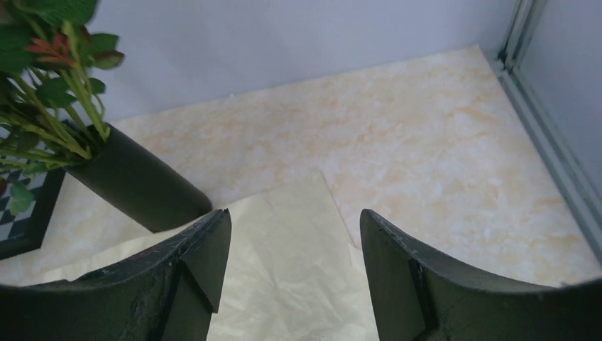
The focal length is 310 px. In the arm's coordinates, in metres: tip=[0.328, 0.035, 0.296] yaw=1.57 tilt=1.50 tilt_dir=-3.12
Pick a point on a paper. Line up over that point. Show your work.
Paper: at (295, 294)
Spot straight below the gripper: (356, 322)
Gap right in the picture ≈ -0.077 m
Gap up in the picture ≈ 0.037 m
Picture right, in the arm's axes = (cos(yaw), sin(yaw)) = (cos(1.57), sin(1.57)) = (0.001, 1.000)
Picture up, in the arm's axes = (-sin(yaw), cos(yaw)) = (-1.000, 0.001)
Move = gap right × picture right + gap up × picture up = -0.077 × (0.001, 1.000) + 0.037 × (-1.000, 0.001) = (-0.037, -0.077) m
Goal = tip + move = (0.328, 0.035) + (-0.037, -0.077) = (0.291, -0.042) m
Length of the move = √((-0.037)² + (-0.077)²) = 0.085 m
Already lined up (within 0.02 m)? 0.085 ≥ 0.02, so no
